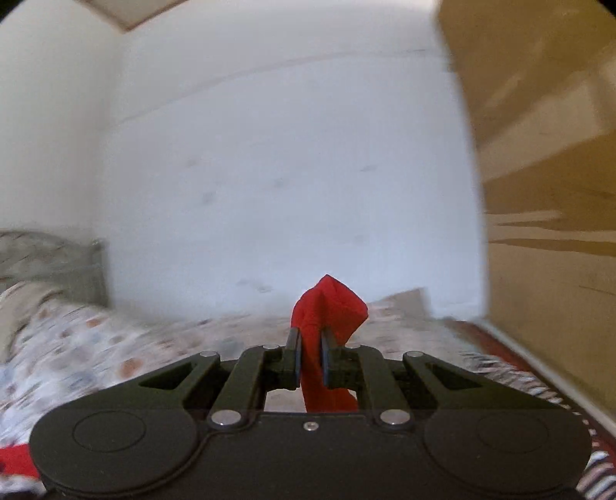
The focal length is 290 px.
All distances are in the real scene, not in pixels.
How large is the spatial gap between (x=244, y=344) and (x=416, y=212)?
1004 millimetres

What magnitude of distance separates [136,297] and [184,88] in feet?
4.544

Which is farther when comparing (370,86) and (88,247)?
(88,247)

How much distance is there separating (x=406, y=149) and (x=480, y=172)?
0.372 m

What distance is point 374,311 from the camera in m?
1.001

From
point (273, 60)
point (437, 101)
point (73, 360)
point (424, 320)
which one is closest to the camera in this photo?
point (73, 360)

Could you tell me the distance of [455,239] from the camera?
1234 millimetres

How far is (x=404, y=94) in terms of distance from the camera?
1214 millimetres

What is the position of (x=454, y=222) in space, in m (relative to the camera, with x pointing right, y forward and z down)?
(0.671, 1.228, -0.203)

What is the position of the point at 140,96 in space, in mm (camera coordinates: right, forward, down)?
(-1211, 1510, -1194)

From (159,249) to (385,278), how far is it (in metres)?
1.285

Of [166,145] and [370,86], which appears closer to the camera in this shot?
[370,86]

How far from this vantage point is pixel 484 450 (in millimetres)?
40

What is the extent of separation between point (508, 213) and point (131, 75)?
256.1cm

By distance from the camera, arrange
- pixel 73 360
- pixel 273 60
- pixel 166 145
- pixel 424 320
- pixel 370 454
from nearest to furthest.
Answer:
pixel 370 454
pixel 73 360
pixel 424 320
pixel 273 60
pixel 166 145

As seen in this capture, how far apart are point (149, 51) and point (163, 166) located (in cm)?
110.8

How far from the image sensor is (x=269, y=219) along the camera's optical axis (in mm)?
1403

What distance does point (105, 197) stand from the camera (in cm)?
161.6

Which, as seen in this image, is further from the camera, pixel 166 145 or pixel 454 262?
pixel 166 145

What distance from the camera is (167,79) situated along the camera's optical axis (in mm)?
1459

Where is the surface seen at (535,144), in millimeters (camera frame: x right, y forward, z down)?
(694, 633, -375)

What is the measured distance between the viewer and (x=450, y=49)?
1066 mm

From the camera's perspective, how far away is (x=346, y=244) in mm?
1342
